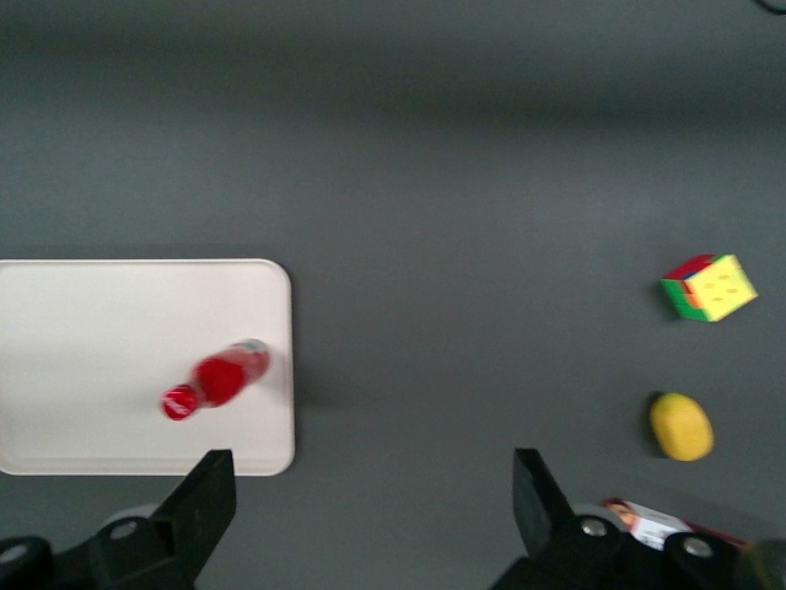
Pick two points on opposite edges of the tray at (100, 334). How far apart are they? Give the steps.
Physical span ~ 26.8 cm
Edges: (147, 261), (147, 473)
Span in the image = 473 - 261 = 212 px
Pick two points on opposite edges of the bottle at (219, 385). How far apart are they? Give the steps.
Physical span ~ 4.8 cm
Edges: (201, 361), (230, 400)
Span in the image = sqrt((230 - 201)**2 + (400 - 361)**2) = 49 px
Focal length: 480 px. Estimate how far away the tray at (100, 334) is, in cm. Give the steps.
Distance from the camera = focal length * physical span / span in the image = 480 * 26.8 / 212 = 60.7 cm
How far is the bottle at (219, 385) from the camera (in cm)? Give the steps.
Distance from the camera = focal length * physical span / span in the image = 480 * 4.8 / 49 = 47.0 cm
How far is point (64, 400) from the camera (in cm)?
58.6
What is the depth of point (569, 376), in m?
0.587
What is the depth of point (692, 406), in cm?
55.1
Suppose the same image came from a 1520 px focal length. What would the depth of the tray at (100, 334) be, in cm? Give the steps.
Distance from the camera = focal length * physical span / span in the image = 1520 * 26.8 / 212 = 192.2 cm
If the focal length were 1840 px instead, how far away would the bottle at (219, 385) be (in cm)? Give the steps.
Distance from the camera = focal length * physical span / span in the image = 1840 * 4.8 / 49 = 180.2 cm
